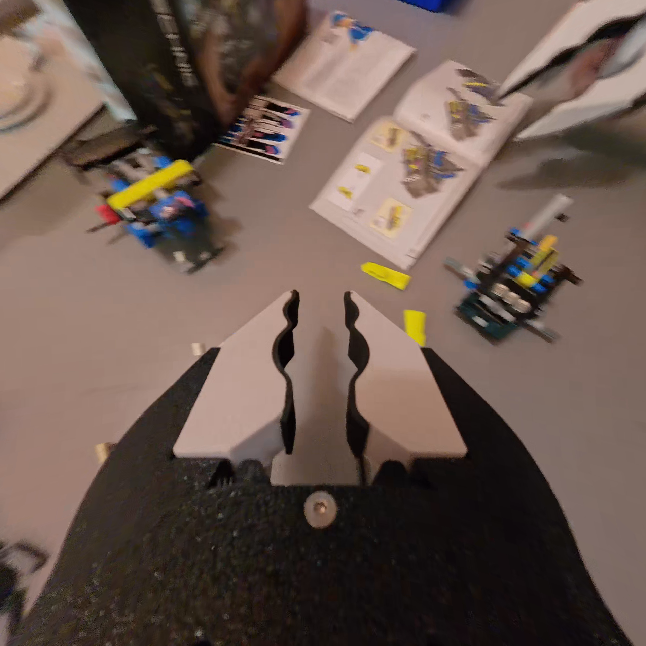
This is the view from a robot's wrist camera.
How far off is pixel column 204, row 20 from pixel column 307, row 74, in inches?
Approximately 5.0 in.

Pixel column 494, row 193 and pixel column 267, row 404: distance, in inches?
Approximately 11.6 in.

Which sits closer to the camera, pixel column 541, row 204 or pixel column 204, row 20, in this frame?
Pixel column 204, row 20.

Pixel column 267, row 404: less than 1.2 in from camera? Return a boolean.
False

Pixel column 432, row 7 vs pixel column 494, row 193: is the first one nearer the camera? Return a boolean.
False

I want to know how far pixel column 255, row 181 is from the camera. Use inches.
Approximately 10.1 in.

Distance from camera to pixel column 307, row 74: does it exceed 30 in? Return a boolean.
False

